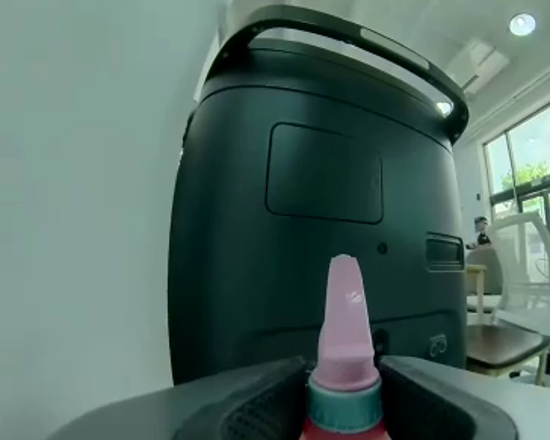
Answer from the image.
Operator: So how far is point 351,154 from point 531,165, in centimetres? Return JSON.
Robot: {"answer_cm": 630.8}
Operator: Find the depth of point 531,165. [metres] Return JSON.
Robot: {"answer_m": 3.110}
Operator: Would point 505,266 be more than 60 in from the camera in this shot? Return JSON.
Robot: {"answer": false}
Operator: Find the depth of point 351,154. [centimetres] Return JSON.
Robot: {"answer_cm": 29.6}
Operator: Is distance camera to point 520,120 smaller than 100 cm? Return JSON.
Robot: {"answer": false}
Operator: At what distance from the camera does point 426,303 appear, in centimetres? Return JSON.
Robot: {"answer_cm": 27.5}
